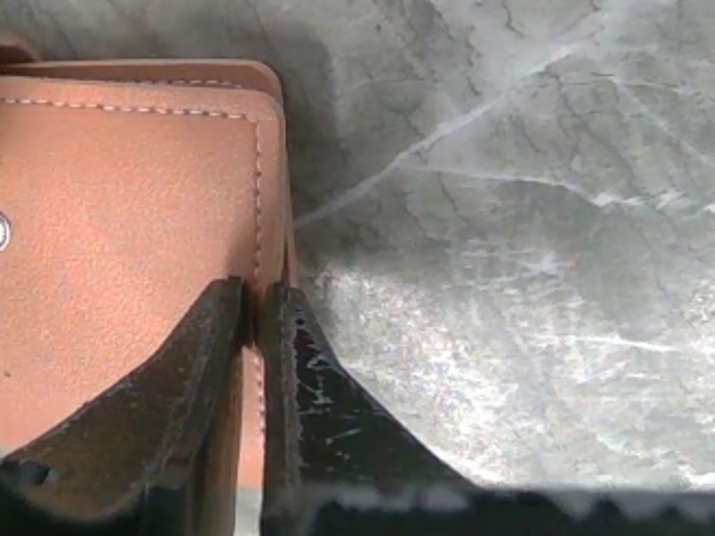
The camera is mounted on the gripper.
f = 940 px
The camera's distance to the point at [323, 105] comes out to 0.149 metres.
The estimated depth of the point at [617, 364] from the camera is 0.155 metres.
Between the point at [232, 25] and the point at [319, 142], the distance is 0.023 metres.
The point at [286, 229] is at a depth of 0.146 metres.
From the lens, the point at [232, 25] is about 0.147 metres away.
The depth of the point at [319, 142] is 0.152 metres.
